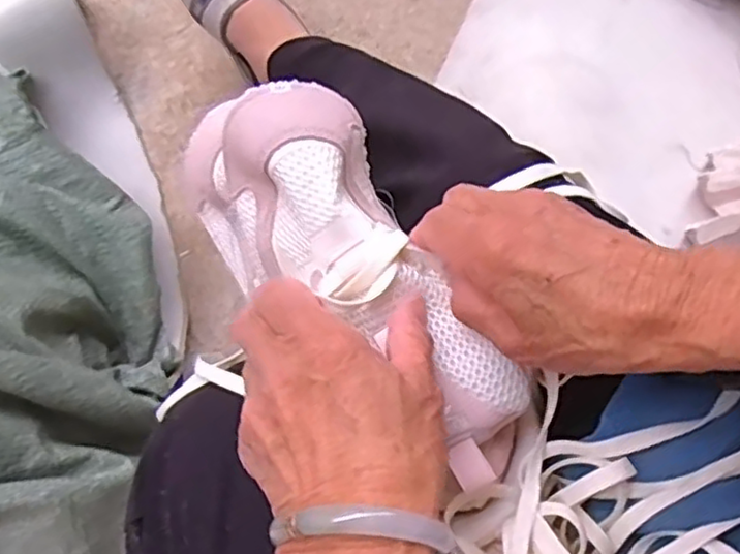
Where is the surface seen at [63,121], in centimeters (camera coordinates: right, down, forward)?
(-31.9, -16.2, 73.8)

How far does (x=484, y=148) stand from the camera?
0.417 metres

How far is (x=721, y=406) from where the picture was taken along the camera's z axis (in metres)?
0.312

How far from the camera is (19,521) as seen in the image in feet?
1.450

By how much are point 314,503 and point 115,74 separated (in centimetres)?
67.1

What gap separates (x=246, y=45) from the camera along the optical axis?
683 mm

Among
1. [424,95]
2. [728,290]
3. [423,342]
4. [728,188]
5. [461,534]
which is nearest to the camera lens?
[728,290]

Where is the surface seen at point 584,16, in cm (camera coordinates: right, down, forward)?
(23.8, -29.0, 78.9)

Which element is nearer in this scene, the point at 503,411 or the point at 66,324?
the point at 503,411

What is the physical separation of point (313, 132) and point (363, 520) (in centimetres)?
17.3

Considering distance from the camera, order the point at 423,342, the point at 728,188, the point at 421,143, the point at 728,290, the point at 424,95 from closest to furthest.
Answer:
the point at 728,290, the point at 423,342, the point at 421,143, the point at 424,95, the point at 728,188

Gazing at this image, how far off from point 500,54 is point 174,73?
1.186ft

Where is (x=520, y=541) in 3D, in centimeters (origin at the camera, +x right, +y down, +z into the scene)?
(6.7, 11.8, 31.7)

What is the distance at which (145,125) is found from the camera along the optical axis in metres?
0.768

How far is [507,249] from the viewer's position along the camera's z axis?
27.2 cm

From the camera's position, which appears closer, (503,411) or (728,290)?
(728,290)

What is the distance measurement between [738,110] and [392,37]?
381 mm

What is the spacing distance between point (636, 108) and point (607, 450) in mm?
533

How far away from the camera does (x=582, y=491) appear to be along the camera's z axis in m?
0.318

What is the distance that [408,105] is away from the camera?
479 mm

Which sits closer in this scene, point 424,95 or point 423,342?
point 423,342

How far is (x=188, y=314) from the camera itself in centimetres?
71.2

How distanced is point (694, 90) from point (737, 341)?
2.024 feet
